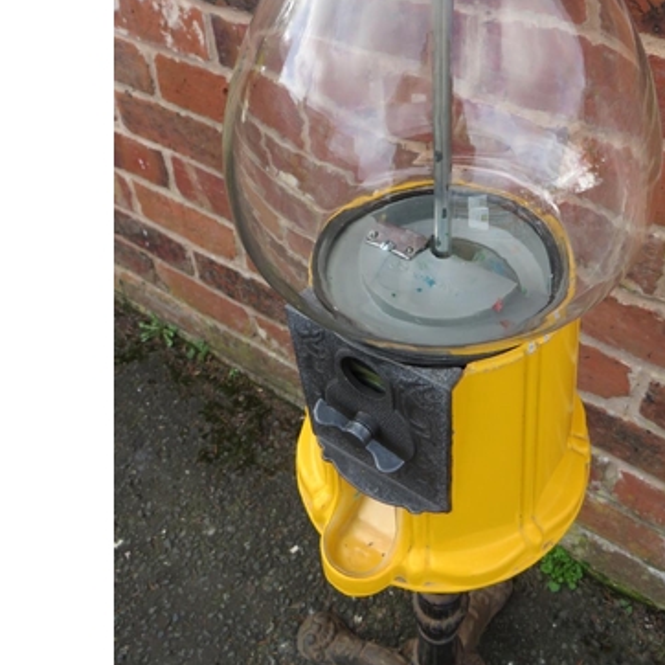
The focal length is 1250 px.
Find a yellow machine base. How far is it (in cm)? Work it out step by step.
Position in the image: (487, 484)
Endpoints: (329, 579), (579, 403)
Apparent span = sqrt((579 - 329)^2 + (579 - 403)^2) = 306 px
True span: about 18.8 cm
Depth = focal length * true span / apparent span = 1250 * 18.8 / 306 = 76.8 cm
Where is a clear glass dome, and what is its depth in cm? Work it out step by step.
Position in the image: (441, 147)
Endpoints: (225, 144), (658, 155)
Apparent span = sqrt((658 - 225)^2 + (155 - 144)^2) = 433 px
True span: about 26.5 cm
Depth = focal length * true span / apparent span = 1250 * 26.5 / 433 = 76.5 cm
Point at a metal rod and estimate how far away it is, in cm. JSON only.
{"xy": [443, 120], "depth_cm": 71.2}
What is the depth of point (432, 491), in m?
0.728
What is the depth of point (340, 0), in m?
0.713
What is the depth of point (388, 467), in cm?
71.3
